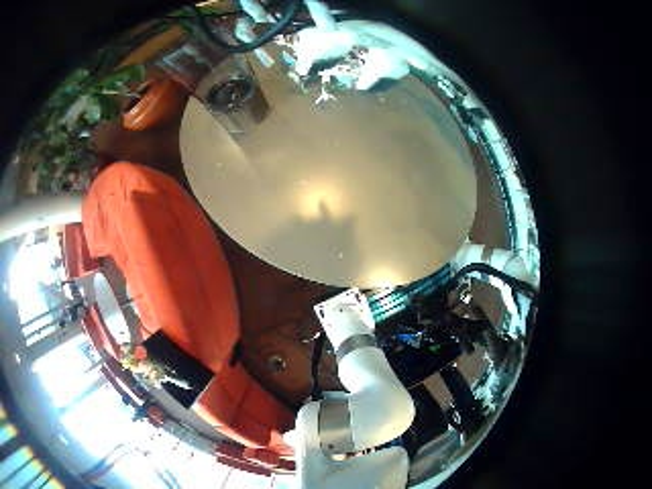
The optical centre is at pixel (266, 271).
the spot at (278, 302) depth (from camera): 43.7 in
the spot at (170, 290) depth (from camera): 24.4 in
the spot at (239, 406) depth (from camera): 42.7 in
the spot at (355, 251) depth (from camera): 10.9 in
